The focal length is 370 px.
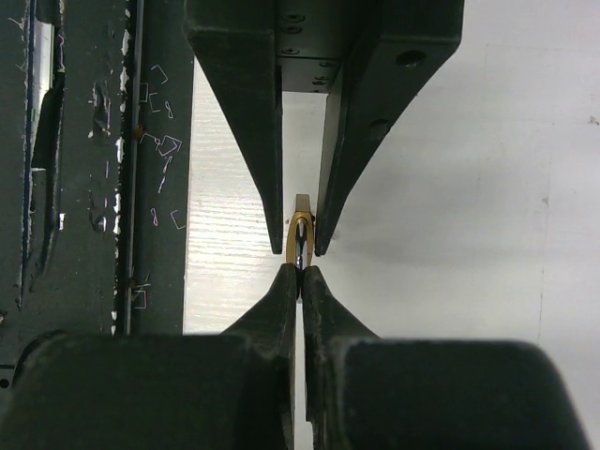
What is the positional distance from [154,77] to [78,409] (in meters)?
0.268

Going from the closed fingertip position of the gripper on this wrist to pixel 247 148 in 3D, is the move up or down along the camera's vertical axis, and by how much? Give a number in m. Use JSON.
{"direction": "up", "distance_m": 0.047}

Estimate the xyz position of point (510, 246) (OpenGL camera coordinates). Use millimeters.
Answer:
(138, -11, -242)

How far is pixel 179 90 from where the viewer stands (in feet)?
0.832

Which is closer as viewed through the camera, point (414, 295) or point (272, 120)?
point (272, 120)

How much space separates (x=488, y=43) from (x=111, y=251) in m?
0.284

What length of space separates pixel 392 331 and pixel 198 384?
22.9cm

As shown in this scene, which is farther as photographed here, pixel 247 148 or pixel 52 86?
pixel 52 86

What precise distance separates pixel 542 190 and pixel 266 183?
0.199 metres

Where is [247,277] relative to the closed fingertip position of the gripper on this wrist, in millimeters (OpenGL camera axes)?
(-36, -13, -93)

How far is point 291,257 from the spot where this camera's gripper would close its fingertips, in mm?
15

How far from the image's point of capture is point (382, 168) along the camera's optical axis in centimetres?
24.1

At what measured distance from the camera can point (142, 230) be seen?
0.257 m

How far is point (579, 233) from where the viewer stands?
24.2cm

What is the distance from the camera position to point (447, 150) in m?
0.241

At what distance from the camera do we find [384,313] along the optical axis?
0.798 ft

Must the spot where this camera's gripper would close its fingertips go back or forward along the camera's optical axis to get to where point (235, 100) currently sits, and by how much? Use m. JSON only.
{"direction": "back", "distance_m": 0.037}

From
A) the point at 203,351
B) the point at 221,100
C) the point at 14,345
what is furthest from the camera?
the point at 14,345

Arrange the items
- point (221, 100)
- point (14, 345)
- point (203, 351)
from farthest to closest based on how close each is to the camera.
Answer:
point (14, 345)
point (221, 100)
point (203, 351)

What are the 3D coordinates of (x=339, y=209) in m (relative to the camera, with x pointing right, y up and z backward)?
(0.016, 0.008, -0.158)

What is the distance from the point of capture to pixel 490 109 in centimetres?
24.0

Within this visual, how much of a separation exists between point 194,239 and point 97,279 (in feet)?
0.226

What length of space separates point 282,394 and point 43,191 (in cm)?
25.4

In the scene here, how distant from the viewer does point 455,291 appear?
9.56 inches

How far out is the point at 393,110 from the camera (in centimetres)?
11.5

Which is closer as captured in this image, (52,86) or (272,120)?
(272,120)

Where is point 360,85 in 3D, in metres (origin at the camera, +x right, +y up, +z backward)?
(0.016, 0.041, -0.104)
